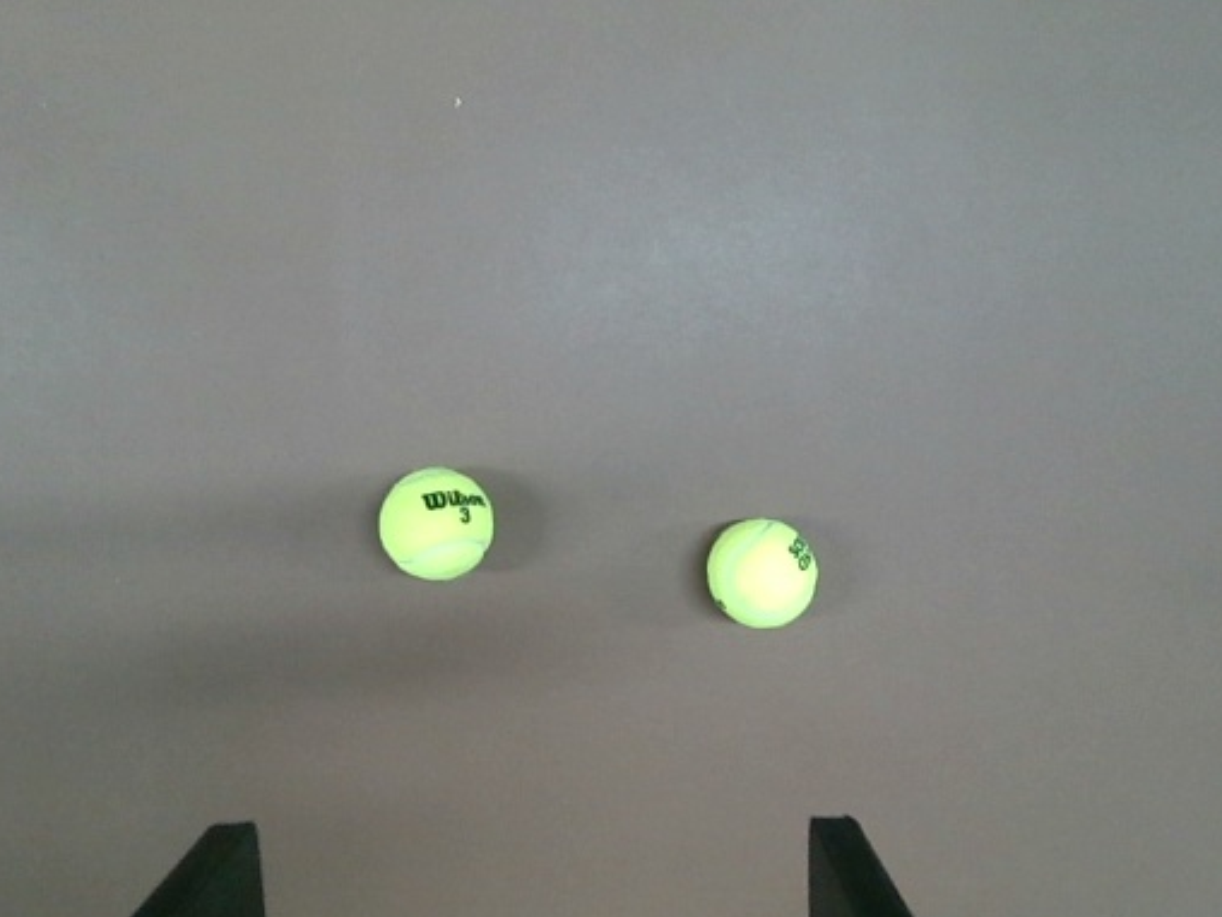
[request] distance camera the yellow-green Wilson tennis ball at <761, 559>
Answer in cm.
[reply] 55.6 centimeters
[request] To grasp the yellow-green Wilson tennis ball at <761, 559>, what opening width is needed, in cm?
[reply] 6.5 centimeters
